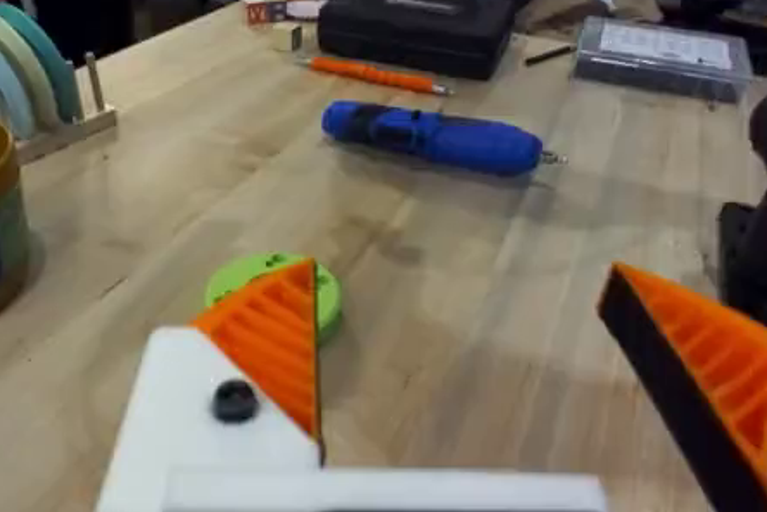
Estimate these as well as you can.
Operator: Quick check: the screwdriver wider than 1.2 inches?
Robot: Yes
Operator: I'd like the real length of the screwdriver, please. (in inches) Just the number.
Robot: 8.2
